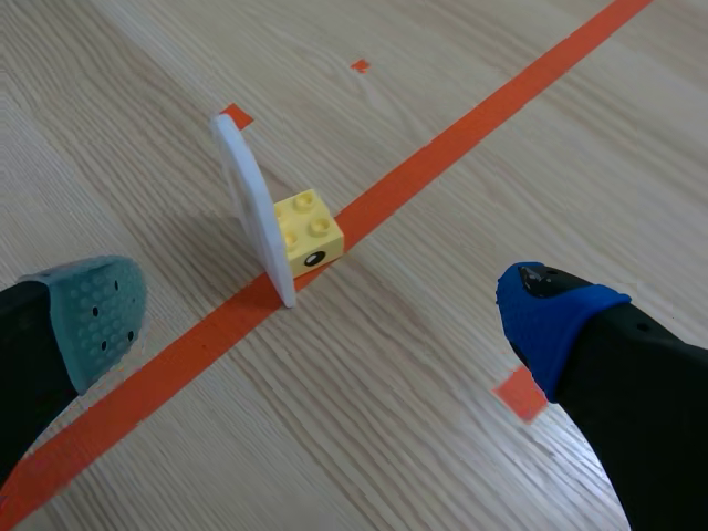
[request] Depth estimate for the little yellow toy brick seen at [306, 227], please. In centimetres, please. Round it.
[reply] 20
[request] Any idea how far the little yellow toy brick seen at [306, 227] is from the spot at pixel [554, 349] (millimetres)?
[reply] 129
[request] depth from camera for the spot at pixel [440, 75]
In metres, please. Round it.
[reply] 0.27
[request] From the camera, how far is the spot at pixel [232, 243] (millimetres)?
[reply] 218
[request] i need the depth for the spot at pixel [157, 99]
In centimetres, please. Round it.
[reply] 26
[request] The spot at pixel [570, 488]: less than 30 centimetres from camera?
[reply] Yes
